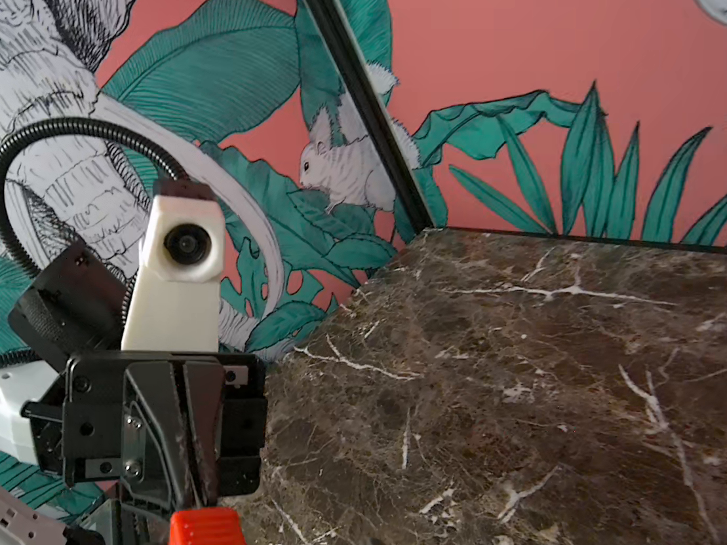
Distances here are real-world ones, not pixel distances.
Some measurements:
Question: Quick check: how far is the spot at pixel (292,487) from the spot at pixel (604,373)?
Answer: 35.8cm

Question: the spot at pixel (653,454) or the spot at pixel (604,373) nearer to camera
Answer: the spot at pixel (653,454)

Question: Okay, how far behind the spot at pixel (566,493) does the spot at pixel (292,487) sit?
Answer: 12.0cm

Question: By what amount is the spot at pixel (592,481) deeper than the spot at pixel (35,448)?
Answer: 15.3cm

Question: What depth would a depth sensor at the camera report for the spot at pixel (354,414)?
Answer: 59.4cm

